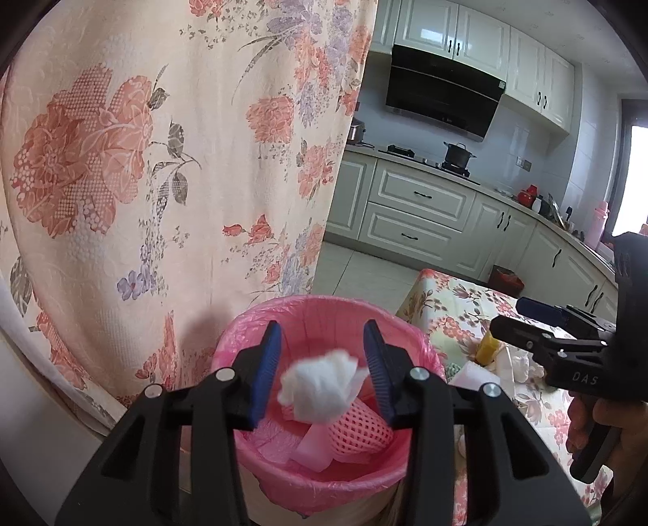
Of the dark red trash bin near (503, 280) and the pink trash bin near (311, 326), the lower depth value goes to the pink trash bin.
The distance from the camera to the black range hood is 136.5 cm.
